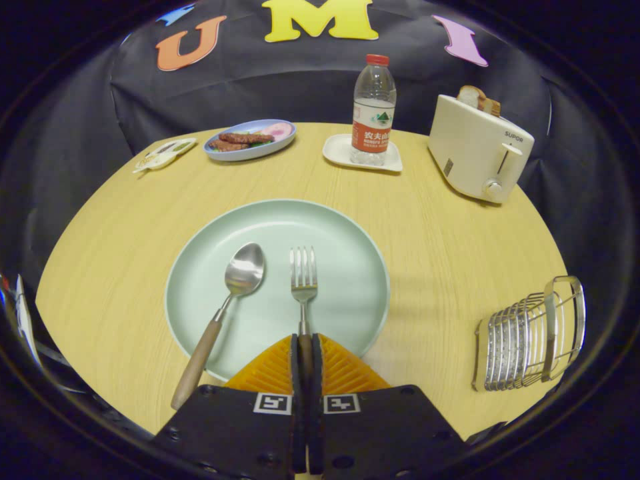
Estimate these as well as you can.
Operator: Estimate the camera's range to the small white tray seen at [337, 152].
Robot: approximately 37.0 centimetres
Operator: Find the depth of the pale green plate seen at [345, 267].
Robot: approximately 20.5 centimetres
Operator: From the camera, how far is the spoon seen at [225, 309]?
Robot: approximately 15.8 centimetres
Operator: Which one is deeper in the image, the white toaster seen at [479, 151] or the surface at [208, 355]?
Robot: the white toaster seen at [479, 151]
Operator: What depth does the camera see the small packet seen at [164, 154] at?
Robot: approximately 40.5 centimetres
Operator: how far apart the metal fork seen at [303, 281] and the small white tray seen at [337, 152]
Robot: approximately 29.5 centimetres
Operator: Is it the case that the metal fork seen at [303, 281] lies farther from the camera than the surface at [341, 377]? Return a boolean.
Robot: true
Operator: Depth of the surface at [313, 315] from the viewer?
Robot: approximately 17.4 centimetres
